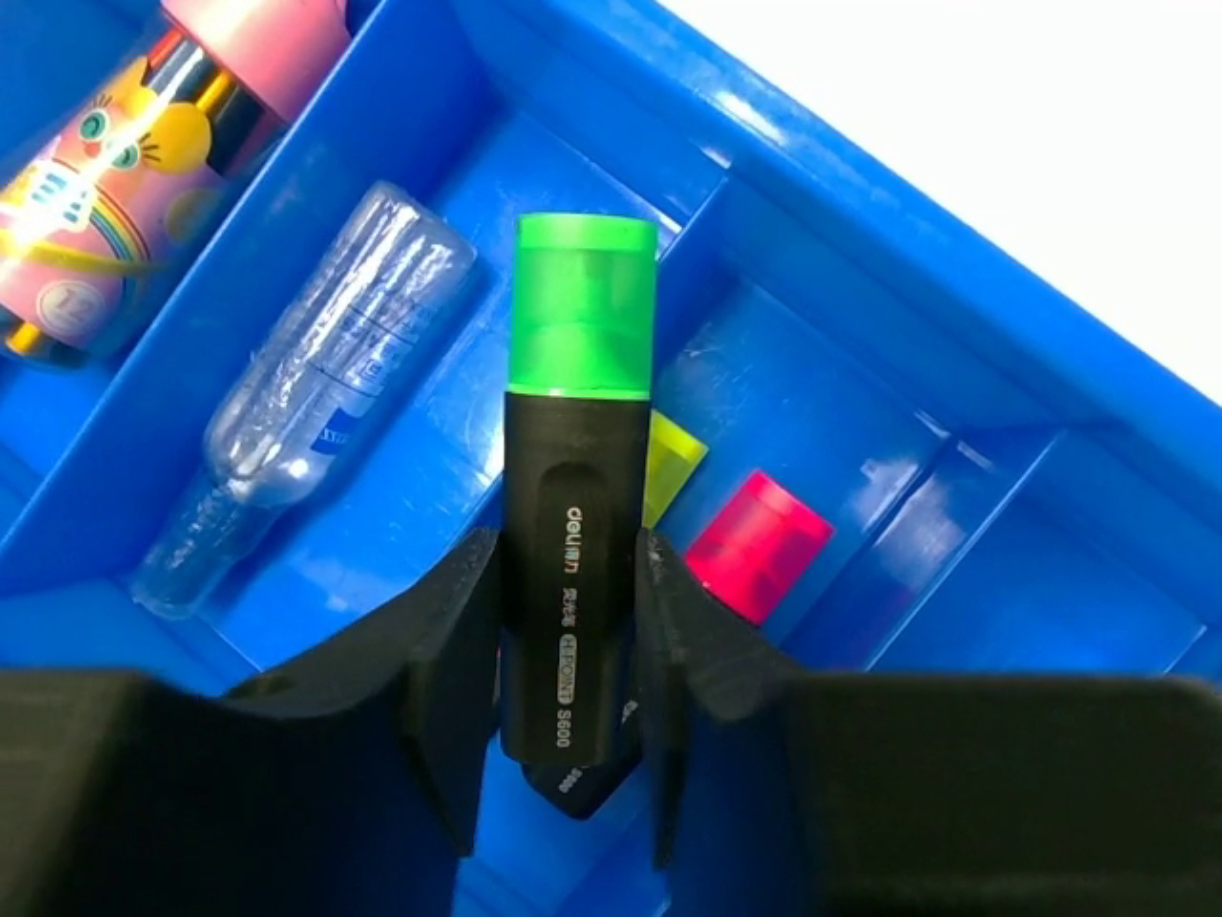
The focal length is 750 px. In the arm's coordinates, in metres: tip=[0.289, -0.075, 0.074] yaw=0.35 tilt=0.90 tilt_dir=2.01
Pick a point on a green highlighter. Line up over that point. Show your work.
Green highlighter: at (577, 497)
Where the gripper would land: (569, 550)
Offset right in the image ≈ 0.004 m
Offset up in the image ≈ 0.010 m
Image right, in the arm's axes = (cos(yaw), sin(yaw)) = (cos(0.35), sin(0.35)) = (0.939, 0.343)
Image up, in the arm's axes = (-sin(yaw), cos(yaw)) = (-0.343, 0.939)
Move = offset right × image right + offset up × image up = 0.004 × (0.939, 0.343) + 0.010 × (-0.343, 0.939) = (0.000, 0.011) m
Goal = tip + move = (0.289, -0.075) + (0.000, 0.011) = (0.289, -0.064) m
Length of the move = √(0.000² + 0.011²) = 0.011 m
Lined up before the move (within 0.02 m)? 0.011 < 0.02, so yes
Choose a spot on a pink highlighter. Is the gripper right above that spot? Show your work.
Pink highlighter: at (758, 545)
Where the gripper would land: (569, 550)
Offset right in the image ≈ 0.041 m
Offset up in the image ≈ -0.003 m
Image right, in the arm's axes = (cos(yaw), sin(yaw)) = (cos(0.35), sin(0.35)) = (0.939, 0.343)
Image up, in the arm's axes = (-sin(yaw), cos(yaw)) = (-0.343, 0.939)
Move = offset right × image right + offset up × image up = 0.041 × (0.939, 0.343) + (-0.003) × (-0.343, 0.939) = (0.040, 0.011) m
Goal = tip + move = (0.289, -0.075) + (0.040, 0.011) = (0.329, -0.064) m
Length of the move = √(0.040² + 0.011²) = 0.041 m
Lined up (within 0.02 m)? 0.041 ≥ 0.02, so no
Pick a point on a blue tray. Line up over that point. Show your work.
Blue tray: at (917, 287)
Where the gripper would land: (569, 550)
Offset right in the image ≈ 0.064 m
Offset up in the image ≈ 0.048 m
Image right, in the arm's axes = (cos(yaw), sin(yaw)) = (cos(0.35), sin(0.35)) = (0.939, 0.343)
Image up, in the arm's axes = (-sin(yaw), cos(yaw)) = (-0.343, 0.939)
Move = offset right × image right + offset up × image up = 0.064 × (0.939, 0.343) + 0.048 × (-0.343, 0.939) = (0.044, 0.067) m
Goal = tip + move = (0.289, -0.075) + (0.044, 0.067) = (0.333, -0.008) m
Length of the move = √(0.044² + 0.067²) = 0.080 m
Lined up before the move (within 0.02 m)? 0.080 ≥ 0.02, so no
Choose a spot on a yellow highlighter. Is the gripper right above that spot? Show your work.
Yellow highlighter: at (669, 469)
Where the gripper would land: (569, 550)
Offset right in the image ≈ 0.019 m
Offset up in the image ≈ 0.017 m
Image right, in the arm's axes = (cos(yaw), sin(yaw)) = (cos(0.35), sin(0.35)) = (0.939, 0.343)
Image up, in the arm's axes = (-sin(yaw), cos(yaw)) = (-0.343, 0.939)
Move = offset right × image right + offset up × image up = 0.019 × (0.939, 0.343) + 0.017 × (-0.343, 0.939) = (0.012, 0.022) m
Goal = tip + move = (0.289, -0.075) + (0.012, 0.022) = (0.301, -0.053) m
Length of the move = √(0.012² + 0.022²) = 0.025 m
Lined up (within 0.02 m)? 0.025 ≥ 0.02, so no
